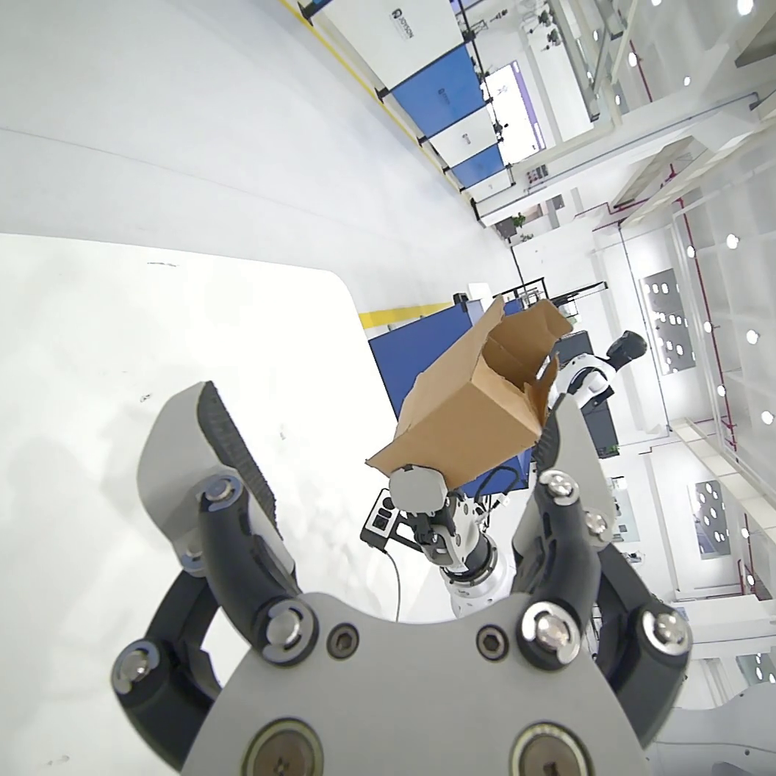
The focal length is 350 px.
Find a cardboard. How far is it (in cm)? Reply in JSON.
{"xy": [476, 408], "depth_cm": 26.3}
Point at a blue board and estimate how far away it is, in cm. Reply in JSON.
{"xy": [444, 92], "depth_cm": 398.0}
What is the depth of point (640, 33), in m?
4.878
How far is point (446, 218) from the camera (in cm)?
502.4
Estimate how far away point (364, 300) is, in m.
2.258
